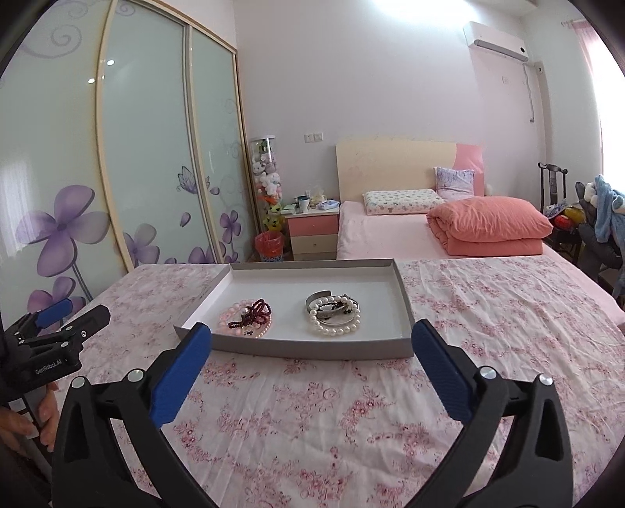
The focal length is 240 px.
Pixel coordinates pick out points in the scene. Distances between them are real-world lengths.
what is distance between the point at <400, 336> and the point at <372, 72>
Approximately 2.38 meters
I need to know which of the point at <482, 167> and the point at <383, 399> is farther from the camera.
The point at <482, 167>
i need the depth for the point at <483, 93>
Approximately 1.59 meters
How much greater is the camera distance to the point at <372, 72> than to the point at <403, 370>?
Approximately 1.52 meters
Looking at this photo, is the point at <186, 84> or the point at <400, 336> farther from where the picture was taken?
The point at <186, 84>
